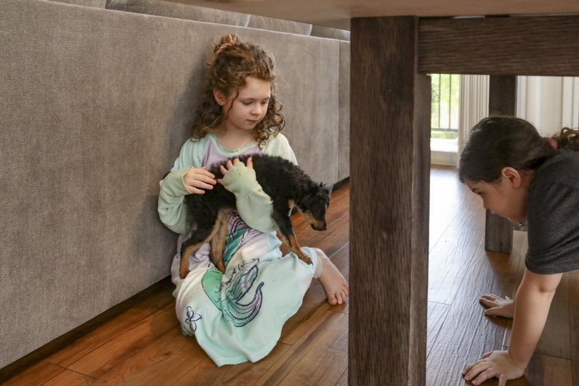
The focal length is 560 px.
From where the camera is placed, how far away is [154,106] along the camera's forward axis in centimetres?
138

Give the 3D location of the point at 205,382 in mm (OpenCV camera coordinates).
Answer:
(-168, 382, 1118)

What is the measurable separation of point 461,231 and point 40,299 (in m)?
1.49

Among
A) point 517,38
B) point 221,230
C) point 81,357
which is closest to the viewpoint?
point 517,38

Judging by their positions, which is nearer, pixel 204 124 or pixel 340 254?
pixel 204 124

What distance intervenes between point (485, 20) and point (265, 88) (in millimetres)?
871

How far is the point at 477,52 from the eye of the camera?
2.16ft

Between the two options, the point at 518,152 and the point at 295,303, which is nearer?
the point at 518,152

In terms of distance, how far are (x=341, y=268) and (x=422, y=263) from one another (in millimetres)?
964

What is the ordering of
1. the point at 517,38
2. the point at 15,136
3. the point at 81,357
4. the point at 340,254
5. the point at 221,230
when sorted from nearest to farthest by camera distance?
1. the point at 517,38
2. the point at 15,136
3. the point at 81,357
4. the point at 221,230
5. the point at 340,254

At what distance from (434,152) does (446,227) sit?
1446 mm

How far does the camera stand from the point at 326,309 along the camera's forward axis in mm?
1458

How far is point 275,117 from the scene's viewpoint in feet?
5.98

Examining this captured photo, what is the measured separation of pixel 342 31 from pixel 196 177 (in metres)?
1.95

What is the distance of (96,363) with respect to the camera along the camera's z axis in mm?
1188

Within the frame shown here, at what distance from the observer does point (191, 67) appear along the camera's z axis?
1.50 metres

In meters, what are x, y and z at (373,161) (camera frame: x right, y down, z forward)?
(0.11, -0.04, 0.72)

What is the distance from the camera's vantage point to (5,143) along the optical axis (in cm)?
101

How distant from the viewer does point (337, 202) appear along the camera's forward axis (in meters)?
2.55

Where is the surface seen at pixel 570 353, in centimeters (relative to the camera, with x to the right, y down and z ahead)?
(61, 35, 121)

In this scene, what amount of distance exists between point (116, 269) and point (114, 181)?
21 centimetres

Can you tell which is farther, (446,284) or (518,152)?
(446,284)

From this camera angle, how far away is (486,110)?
3.26m
